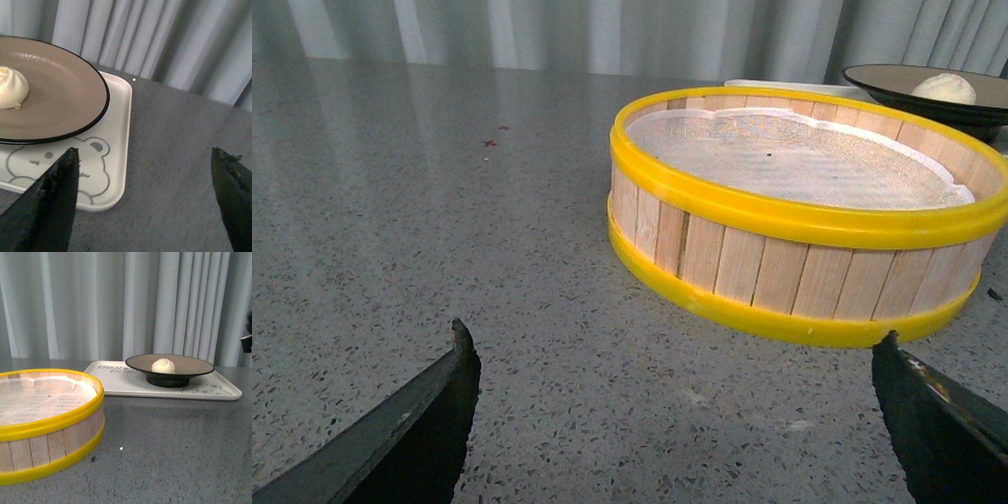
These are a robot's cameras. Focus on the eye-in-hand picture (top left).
Input: is the beige plate at 59,99 more right than the gripper fingers
True or false?
Output: False.
Input: How far should the hand move laterally to line up with the cream tray at 113,132?
Output: Left 1.8 centimetres.
Input: Determine whether the off-white pleated bun at 1,86 is within 50 centimetres of the end-effector fingertips. True or false?
Output: True.
